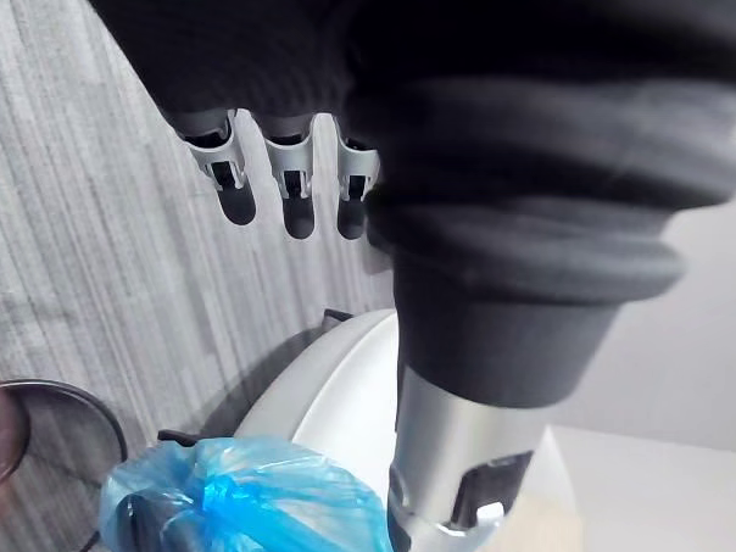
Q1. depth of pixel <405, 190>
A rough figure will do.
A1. 6 cm

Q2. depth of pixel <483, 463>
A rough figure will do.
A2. 7 cm

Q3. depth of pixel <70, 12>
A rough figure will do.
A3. 53 cm

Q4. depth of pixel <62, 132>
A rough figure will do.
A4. 53 cm

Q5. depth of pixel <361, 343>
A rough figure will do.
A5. 69 cm

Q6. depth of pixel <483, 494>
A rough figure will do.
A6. 8 cm

